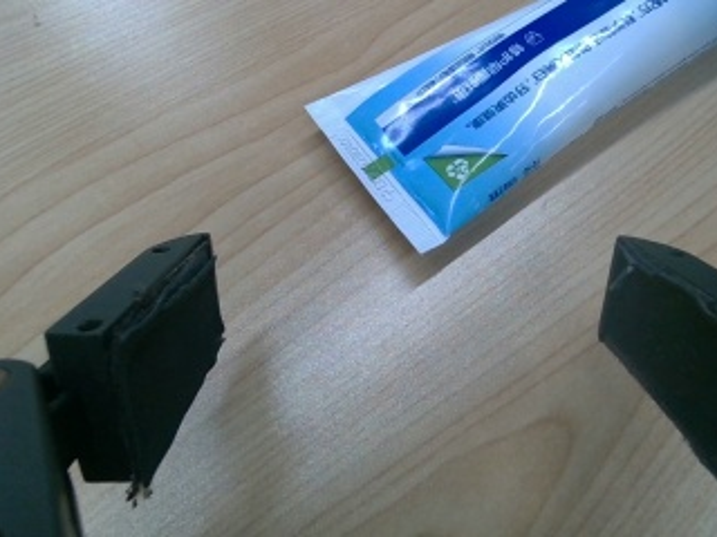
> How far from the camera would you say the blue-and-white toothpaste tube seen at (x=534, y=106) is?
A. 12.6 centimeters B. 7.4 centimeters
A
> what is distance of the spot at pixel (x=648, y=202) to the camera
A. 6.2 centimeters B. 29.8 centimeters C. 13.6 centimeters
C
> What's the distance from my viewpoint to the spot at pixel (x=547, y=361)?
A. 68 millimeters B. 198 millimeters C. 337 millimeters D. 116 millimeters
D
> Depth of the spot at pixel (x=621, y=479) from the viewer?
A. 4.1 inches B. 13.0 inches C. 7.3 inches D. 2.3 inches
A
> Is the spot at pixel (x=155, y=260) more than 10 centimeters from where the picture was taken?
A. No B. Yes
A
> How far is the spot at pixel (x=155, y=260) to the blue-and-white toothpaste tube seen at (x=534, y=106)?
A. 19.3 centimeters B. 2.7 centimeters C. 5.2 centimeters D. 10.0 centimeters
D
